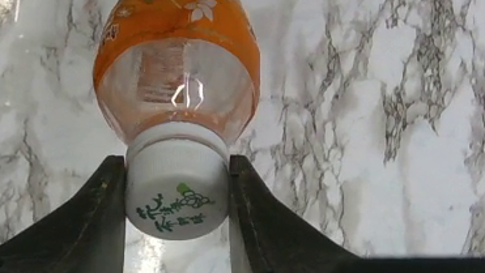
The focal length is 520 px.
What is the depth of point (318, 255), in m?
0.078
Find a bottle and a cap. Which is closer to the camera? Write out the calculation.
Bottle: pixel (175, 71), depth ≈ 15.8 cm
Cap: pixel (178, 160), depth ≈ 13.5 cm
Depths: 13.5 < 15.8
Closer: cap
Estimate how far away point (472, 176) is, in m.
0.483
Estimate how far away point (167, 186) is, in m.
0.133
